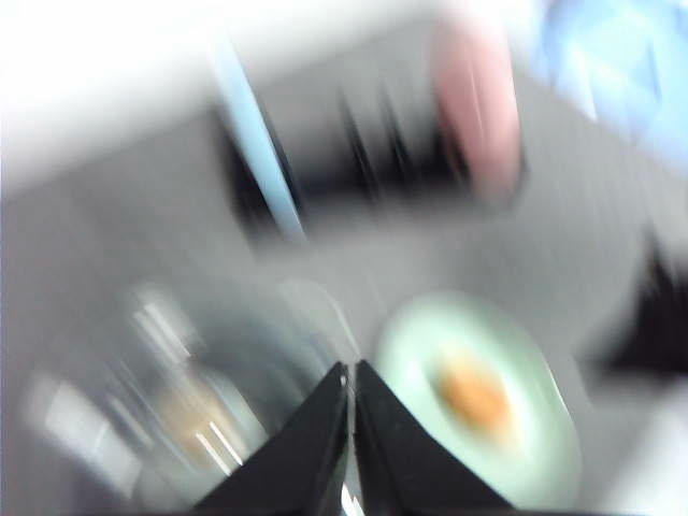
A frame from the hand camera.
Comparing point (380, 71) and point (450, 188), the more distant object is point (380, 71).
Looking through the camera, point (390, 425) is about 9 cm away.
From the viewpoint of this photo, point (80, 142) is 71 cm away.
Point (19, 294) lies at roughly 57 cm from the camera.
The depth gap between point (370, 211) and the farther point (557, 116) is 20 cm.
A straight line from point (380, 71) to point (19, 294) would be 66 cm long.
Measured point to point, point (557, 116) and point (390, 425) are 93 cm apart.
